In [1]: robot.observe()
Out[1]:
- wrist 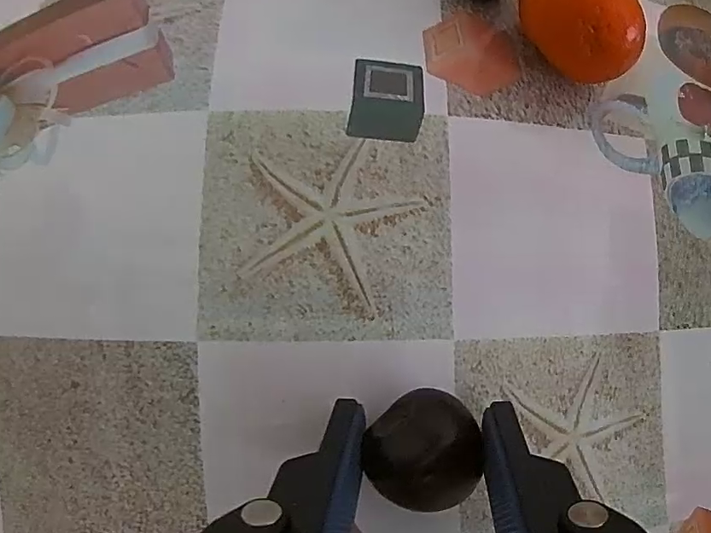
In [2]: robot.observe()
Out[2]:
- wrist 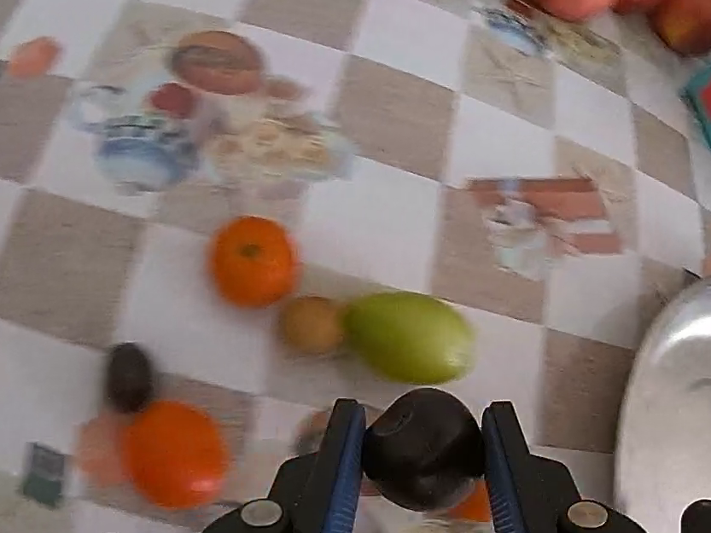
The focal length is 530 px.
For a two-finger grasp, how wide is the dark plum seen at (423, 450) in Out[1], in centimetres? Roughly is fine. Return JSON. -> {"estimate_cm": 3}
